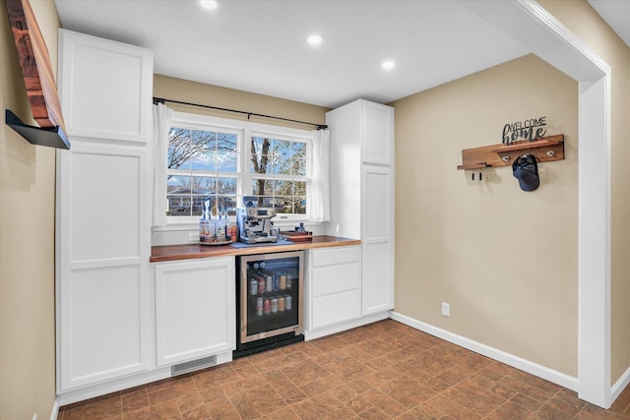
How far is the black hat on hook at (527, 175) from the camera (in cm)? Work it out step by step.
Endpoints: (527, 153), (527, 192)
Real span ≈ 30.9 cm
Apparent span = 192 - 153 = 39 px
Focal length ≈ 330 px
Distance = focal length * real span / apparent span = 330 * 30.9 / 39 = 261.5 cm
